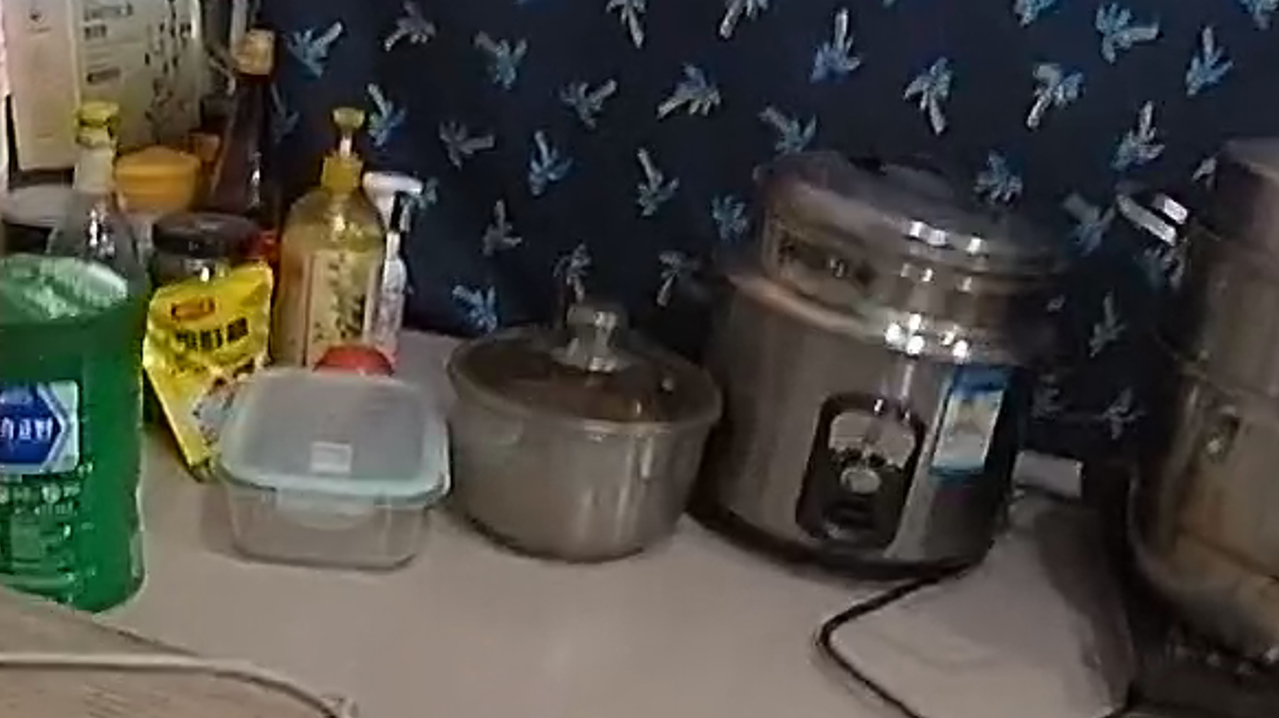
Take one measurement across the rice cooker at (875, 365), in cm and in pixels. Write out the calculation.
Physical size ≈ 22.3 cm
Endpoints: (714, 340), (1031, 390)
Apparent size = √((1031 − 714)² + (390 − 340)²) = 321 px
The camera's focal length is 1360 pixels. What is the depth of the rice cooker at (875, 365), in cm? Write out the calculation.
Distance = focal length × physical size ÷ apparent size = 1360 × 22.3 ÷ 321 = 94.5 cm
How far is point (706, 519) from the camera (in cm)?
99.8
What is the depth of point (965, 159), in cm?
109.7
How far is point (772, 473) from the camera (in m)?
0.925
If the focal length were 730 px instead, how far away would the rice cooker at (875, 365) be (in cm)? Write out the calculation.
Distance = focal length × physical size ÷ apparent size = 730 × 22.3 ÷ 321 = 50.7 cm
